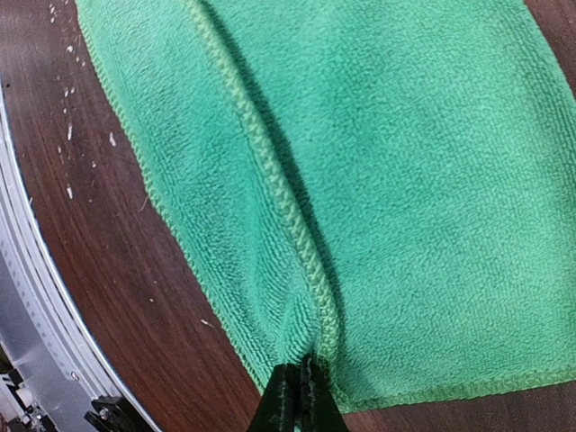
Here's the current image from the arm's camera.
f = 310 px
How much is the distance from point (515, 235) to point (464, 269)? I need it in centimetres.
Approximately 1.7 cm
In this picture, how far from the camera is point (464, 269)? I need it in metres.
Approximately 0.074 m
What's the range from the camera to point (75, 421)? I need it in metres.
Approximately 0.273 m
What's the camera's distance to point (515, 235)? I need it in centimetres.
Approximately 6.6 cm
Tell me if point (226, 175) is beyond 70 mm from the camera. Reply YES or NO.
YES
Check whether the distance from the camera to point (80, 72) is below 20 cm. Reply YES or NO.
YES
